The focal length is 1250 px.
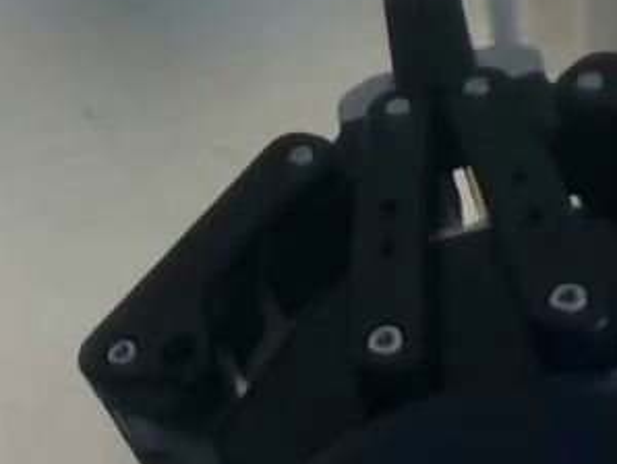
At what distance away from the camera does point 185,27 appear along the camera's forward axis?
20.39 inches

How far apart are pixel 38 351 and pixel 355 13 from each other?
0.22 metres

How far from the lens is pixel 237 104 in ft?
1.83

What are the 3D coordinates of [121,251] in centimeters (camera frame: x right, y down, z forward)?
(-8.7, 0.9, 58.0)

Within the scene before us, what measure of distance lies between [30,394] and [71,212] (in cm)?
11.1

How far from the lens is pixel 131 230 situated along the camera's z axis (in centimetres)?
57.6

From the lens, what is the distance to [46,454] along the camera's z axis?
2.119 feet

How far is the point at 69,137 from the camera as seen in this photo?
1.726ft

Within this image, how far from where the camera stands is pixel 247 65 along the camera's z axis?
545 mm

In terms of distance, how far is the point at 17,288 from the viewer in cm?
56.5

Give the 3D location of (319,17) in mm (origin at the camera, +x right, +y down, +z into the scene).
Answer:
(5, -93, 546)

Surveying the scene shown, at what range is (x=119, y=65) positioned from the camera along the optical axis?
0.52 metres

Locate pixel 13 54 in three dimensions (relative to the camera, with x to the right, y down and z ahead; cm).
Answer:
(-11.5, -6.9, 48.9)

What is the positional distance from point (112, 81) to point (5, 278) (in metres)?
0.11

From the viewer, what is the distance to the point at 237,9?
0.52m
